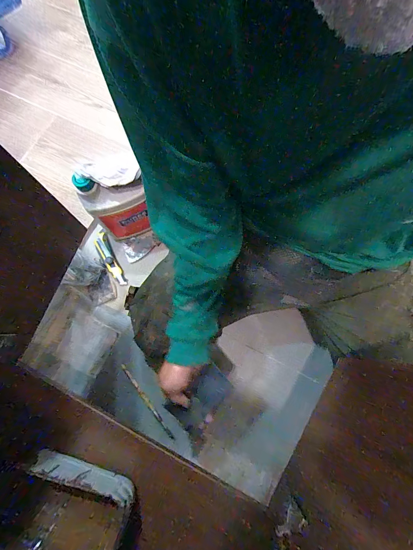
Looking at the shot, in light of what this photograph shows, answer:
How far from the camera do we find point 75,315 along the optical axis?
703 millimetres

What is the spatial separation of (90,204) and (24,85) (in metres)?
0.717

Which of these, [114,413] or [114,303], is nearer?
[114,413]

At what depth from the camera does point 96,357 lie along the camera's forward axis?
2.290 ft

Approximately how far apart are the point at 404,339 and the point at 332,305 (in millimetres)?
118

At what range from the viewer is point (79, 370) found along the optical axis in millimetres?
685

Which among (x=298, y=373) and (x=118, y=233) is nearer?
(x=298, y=373)

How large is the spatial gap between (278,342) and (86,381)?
49.8 centimetres

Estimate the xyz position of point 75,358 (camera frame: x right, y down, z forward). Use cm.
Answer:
(-33.6, 21.5, 68.8)

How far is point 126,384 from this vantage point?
26.42 inches

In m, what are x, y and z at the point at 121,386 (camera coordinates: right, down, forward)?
(-0.212, 0.276, 0.668)

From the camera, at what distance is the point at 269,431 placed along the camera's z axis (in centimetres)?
63.8

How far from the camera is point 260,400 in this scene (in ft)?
2.152

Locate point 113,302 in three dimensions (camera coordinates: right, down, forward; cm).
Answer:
(-25.2, 7.5, 73.0)

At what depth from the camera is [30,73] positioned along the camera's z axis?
37.57 inches

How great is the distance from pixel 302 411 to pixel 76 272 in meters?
0.661

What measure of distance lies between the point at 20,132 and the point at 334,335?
116.6 centimetres

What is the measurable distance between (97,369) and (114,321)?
0.127 metres

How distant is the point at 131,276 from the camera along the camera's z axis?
29.34 inches

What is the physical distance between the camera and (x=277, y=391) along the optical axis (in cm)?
66.3

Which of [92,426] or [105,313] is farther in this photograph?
[105,313]
